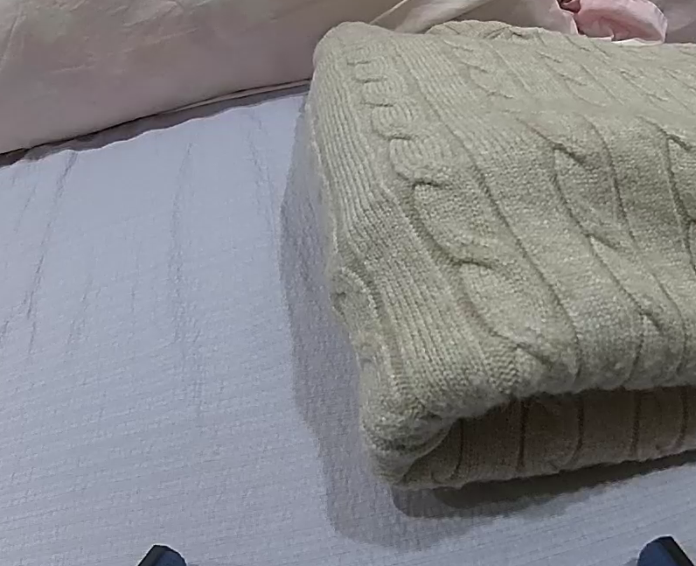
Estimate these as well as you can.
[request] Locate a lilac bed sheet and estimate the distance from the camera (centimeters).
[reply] (5,440), 13.6 cm
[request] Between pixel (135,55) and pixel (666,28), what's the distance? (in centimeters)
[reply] About 33.8 cm
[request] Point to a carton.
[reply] Not in view
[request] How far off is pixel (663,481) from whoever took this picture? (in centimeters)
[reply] About 10.9 cm
